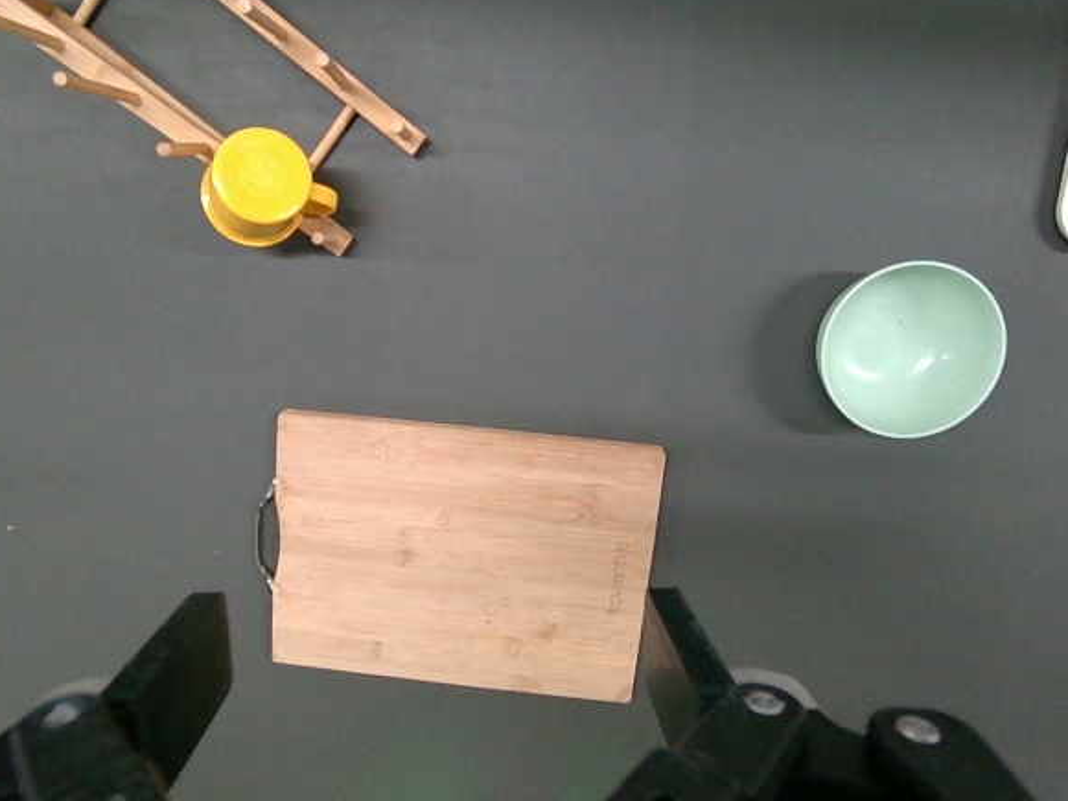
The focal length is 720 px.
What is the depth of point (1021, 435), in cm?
58.7
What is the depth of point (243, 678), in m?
0.67
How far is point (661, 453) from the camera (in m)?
0.60
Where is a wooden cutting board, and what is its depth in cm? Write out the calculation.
Location: (472, 557)
Endpoints: (281, 536), (647, 575)
Span in the image = √((647 − 281)² + (575 − 536)²) = 368 px
Physical span ≈ 32.3 cm
Depth = focal length × physical span ÷ span in the image = 720 × 32.3 ÷ 368 = 63.2 cm
